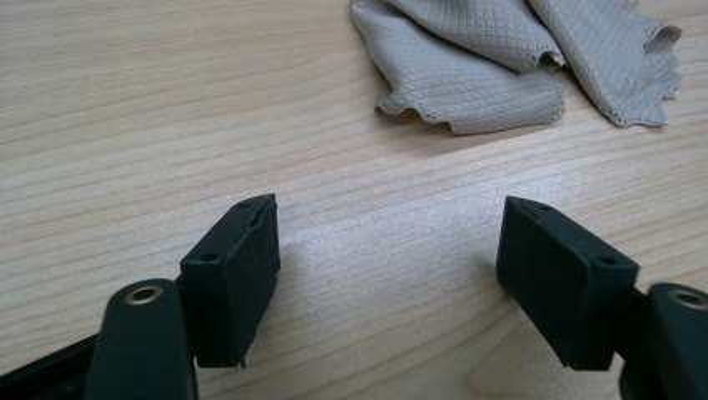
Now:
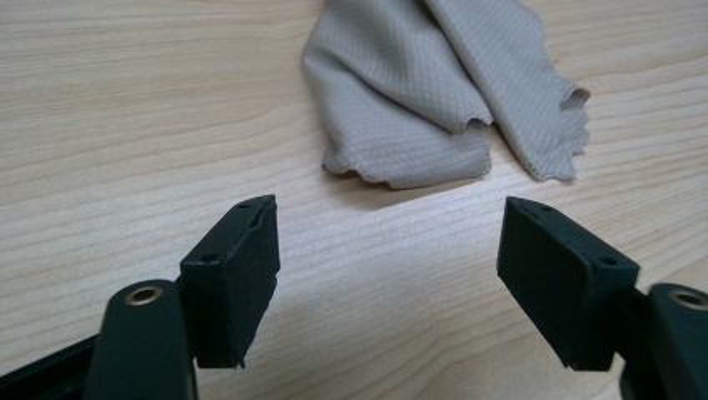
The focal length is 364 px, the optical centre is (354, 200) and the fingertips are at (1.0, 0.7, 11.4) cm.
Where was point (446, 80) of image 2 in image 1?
[513, 14]
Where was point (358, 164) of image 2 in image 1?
[416, 102]
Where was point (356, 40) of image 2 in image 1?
out of view
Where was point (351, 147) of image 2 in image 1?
[408, 84]
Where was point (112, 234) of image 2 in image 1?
[156, 177]
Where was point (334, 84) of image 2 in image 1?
[386, 26]
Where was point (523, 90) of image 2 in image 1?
[600, 29]
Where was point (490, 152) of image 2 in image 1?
[562, 95]
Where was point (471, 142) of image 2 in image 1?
[541, 84]
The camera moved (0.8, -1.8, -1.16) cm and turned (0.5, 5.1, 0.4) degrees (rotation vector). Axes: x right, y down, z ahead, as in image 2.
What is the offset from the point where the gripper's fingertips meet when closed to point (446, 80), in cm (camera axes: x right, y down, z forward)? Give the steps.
Match in image 1: (513, 14)
Lens distortion: small
Corrected for the turn = (513, 14) rotated by (-0.5, -5.1, -0.4) degrees = (474, 23)
Shift in y = 23 - 80 = -57 px
Pixels from centre = 23 - 200 = -177 px
Depth = (focal length * move down - pixels from centre * move ahead) / shift = (364 * (-1.8) - (-177) * (-1.16)) / (-57) = (-655.2 - 205.32) / (-57) = -860.52 / (-57) = 15.1 cm
Right of the camera = (x - centre x) * depth / focal length = (446 - 354) * 15.1 / 364 = 3.8 cm
Down from the camera = (y - centre y) * depth / focal length = (80 - 200) * 15.1 / 364 = -5.0 cm
From the fingertips = (right, down, depth) - fingertips = (3.8, -5.0, 15.1) - (1.0, 0.7, 11.4) = (2.8, -5.7, 3.7) cm
Is that point where the fingertips would close? no
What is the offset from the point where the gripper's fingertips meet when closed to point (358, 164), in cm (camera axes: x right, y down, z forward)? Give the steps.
Match in image 1: (416, 102)
Lens distortion: small
Corrected for the turn = (416, 102) rotated by (-0.5, -5.1, -0.4) degrees = (382, 106)
Shift in y = 106 - 164 = -58 px
Pixels from centre = 106 - 200 = -94 px
Depth = (focal length * move down - pixels from centre * move ahead) / shift = (364 * (-1.8) - (-94) * (-1.16)) / (-58) = (-655.2 - 109.04) / (-58) = -764.24 / (-58) = 13.2 cm
Right of the camera = (x - centre x) * depth / focal length = (358 - 354) * 13.2 / 364 = 0.1 cm
Down from the camera = (y - centre y) * depth / focal length = (164 - 200) * 13.2 / 364 = -1.3 cm
From the fingertips = (right, down, depth) - fingertips = (0.1, -1.3, 13.2) - (1.0, 0.7, 11.4) = (-0.9, -2.0, 1.8) cm
Is that point where the fingertips would close? no
